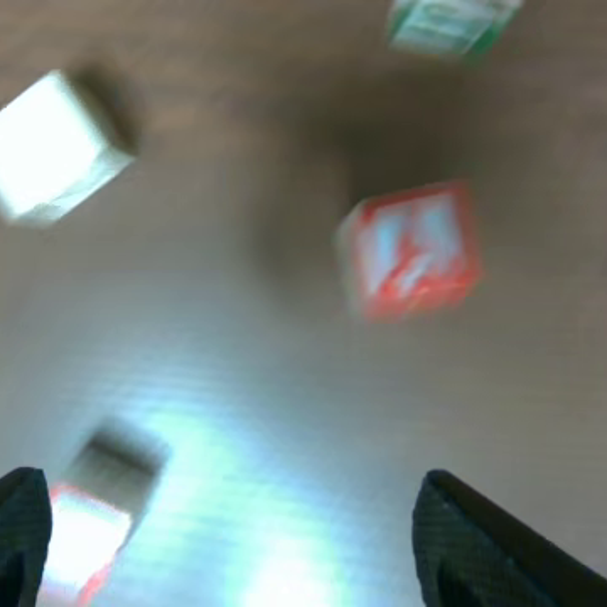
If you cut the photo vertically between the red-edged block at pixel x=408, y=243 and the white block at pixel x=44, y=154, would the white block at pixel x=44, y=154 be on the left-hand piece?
Yes
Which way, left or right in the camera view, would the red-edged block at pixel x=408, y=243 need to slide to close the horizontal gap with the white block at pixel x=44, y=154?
Left
